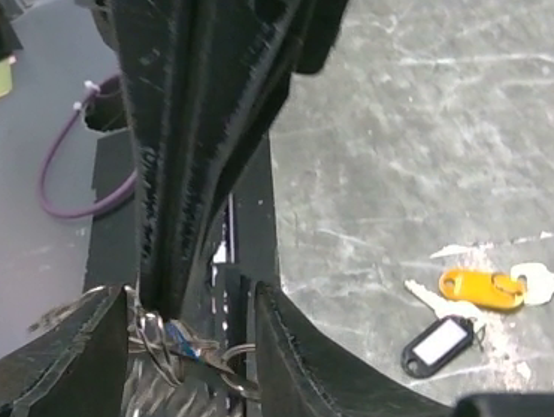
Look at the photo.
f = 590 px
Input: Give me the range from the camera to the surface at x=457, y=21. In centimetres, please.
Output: About 53.0cm from the camera.
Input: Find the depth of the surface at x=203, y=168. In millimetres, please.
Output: Close to 129mm.
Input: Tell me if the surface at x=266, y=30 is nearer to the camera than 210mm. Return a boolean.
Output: true
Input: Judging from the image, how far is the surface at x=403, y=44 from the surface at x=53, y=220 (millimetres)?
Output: I'd say 346mm.
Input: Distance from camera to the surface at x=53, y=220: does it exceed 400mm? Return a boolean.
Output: true
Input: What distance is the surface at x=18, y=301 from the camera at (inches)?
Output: I'd estimate 18.0in.
